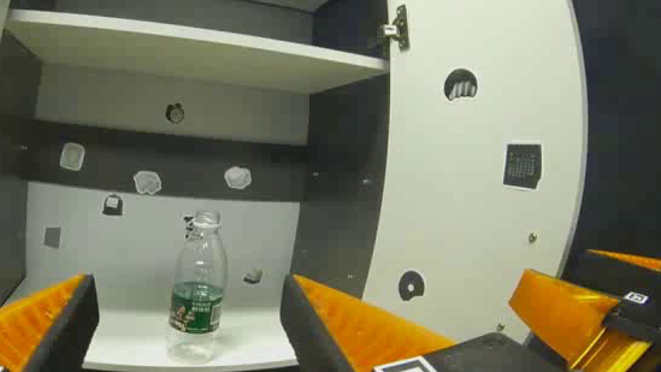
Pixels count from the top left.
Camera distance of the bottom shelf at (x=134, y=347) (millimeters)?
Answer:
Close to 412 millimeters.
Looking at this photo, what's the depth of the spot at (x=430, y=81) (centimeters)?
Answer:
41.4 centimeters from the camera.
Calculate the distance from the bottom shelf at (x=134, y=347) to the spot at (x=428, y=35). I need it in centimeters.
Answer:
I get 55.6 centimeters.
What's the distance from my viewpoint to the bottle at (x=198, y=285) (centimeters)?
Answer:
Its depth is about 39.3 centimeters.
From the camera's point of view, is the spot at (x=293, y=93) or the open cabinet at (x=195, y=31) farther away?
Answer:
The spot at (x=293, y=93) sits farther back.
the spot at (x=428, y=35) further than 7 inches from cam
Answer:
Yes.
